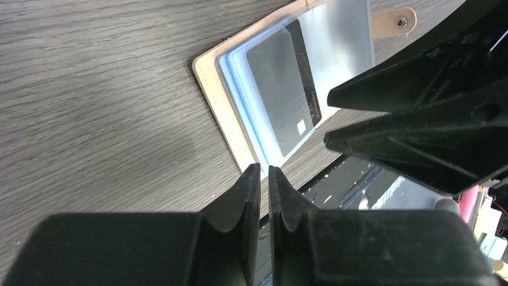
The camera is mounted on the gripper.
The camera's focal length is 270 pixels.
Is the miss distance between the gripper's straight path and the dark card seen at (307, 72) greater than 2 cm? True or false?
True

Which side of the jaws is the silvery grey card seen at (281, 91) on in the picture, left or right?
Right

Moving the gripper 9 cm ahead, are its fingertips left short of the silvery grey card seen at (281, 91)? True or false?
False

